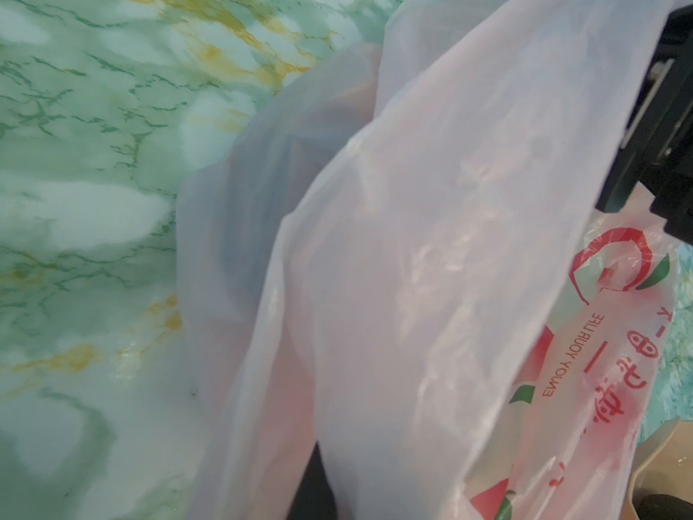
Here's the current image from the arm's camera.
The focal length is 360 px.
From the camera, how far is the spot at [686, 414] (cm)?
46.2 centimetres
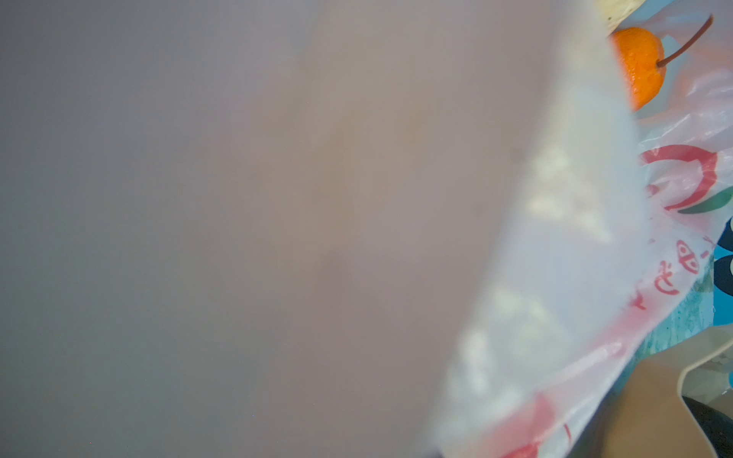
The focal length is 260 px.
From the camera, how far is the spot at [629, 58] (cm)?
16.5 centimetres
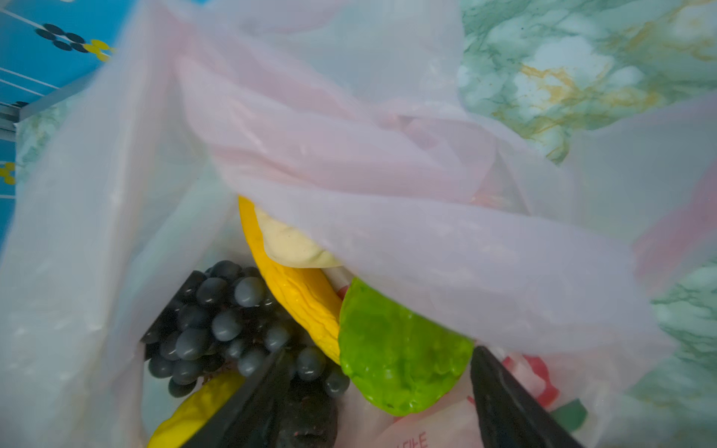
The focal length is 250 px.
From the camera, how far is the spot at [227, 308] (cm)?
17.1 centimetres
